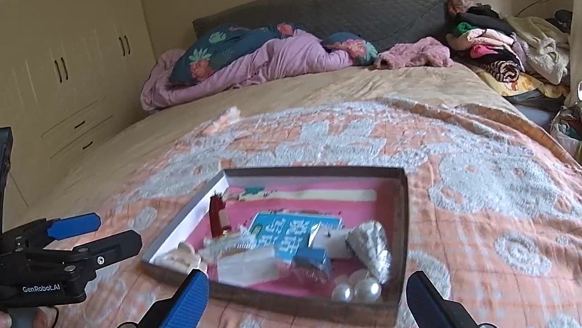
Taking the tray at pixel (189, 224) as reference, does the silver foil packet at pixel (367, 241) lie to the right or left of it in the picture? right
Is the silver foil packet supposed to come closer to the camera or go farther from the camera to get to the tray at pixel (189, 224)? farther
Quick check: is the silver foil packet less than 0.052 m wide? yes
